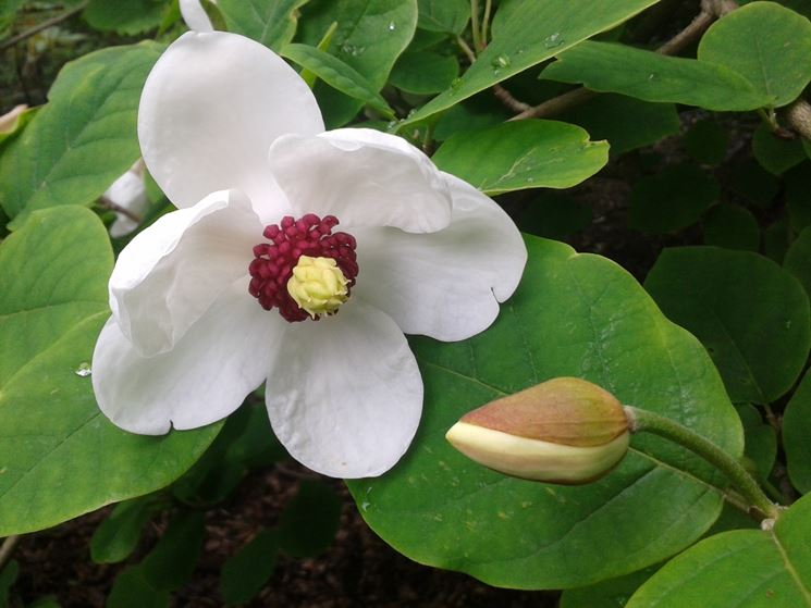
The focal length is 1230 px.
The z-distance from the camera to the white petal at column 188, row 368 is 26.9 centimeters.
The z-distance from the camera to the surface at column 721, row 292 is 35.3 centimeters.
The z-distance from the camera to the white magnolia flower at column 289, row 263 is 26.5 centimeters.
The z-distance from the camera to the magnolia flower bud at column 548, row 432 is 22.9 centimeters.
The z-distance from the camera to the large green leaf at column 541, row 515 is 26.0 centimeters.
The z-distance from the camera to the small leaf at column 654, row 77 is 30.4 centimeters.
